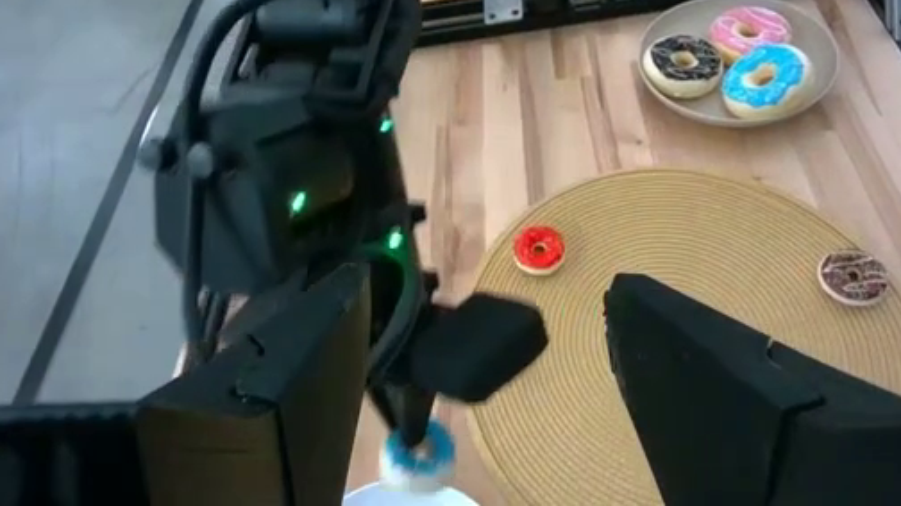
Report the depth value at the chocolate donut near (851, 272). Answer in a sentence.
In camera coordinates, the chocolate donut near (851, 272) has a depth of 47.2 cm.
From this photo, how wide is the red donut near (537, 245)? Answer in a sentence.
Measured across, the red donut near (537, 245) comes to 4.6 cm.
For a two-finger grasp, how wide is the chocolate-iced donut near (683, 67)? Answer in a sentence.
The real-world width of the chocolate-iced donut near (683, 67) is close to 8.2 cm.
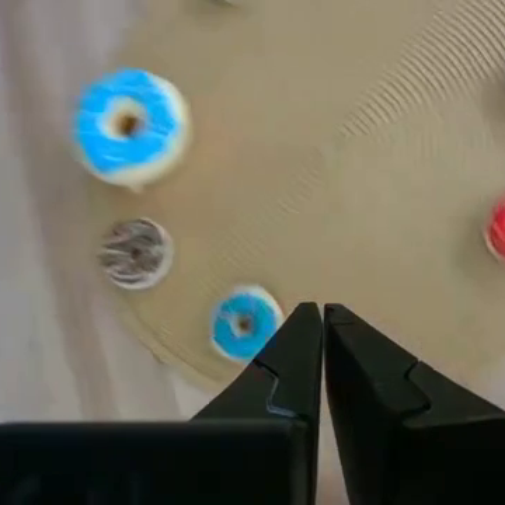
Report the depth value at the blue iced donut near (133, 125). Answer in a sentence.
In camera coordinates, the blue iced donut near (133, 125) has a depth of 32.1 cm.
From this photo, how wide is the blue iced donut near (133, 125)? Answer in a sentence.
Measured across, the blue iced donut near (133, 125) comes to 7.8 cm.
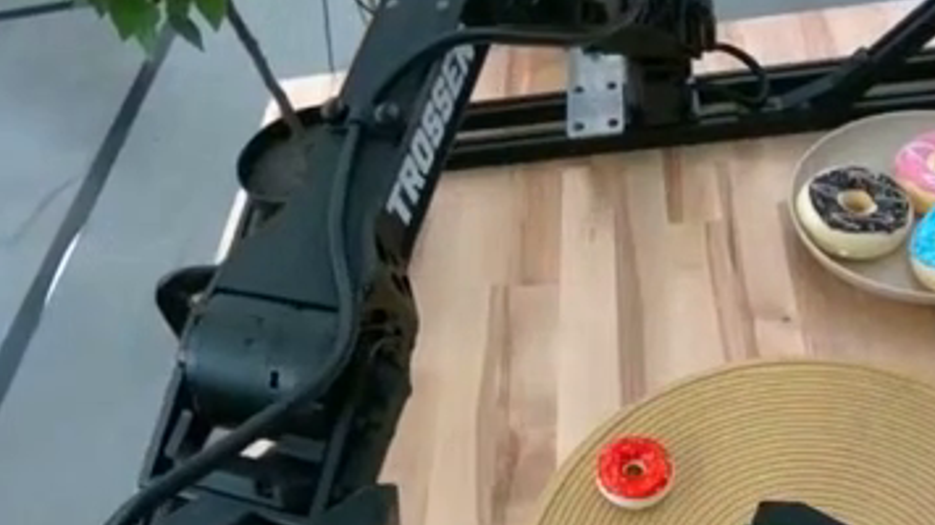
Report the depth value at the beige plate near (860, 145). Answer in a sentence.
In camera coordinates, the beige plate near (860, 145) has a depth of 67.3 cm.
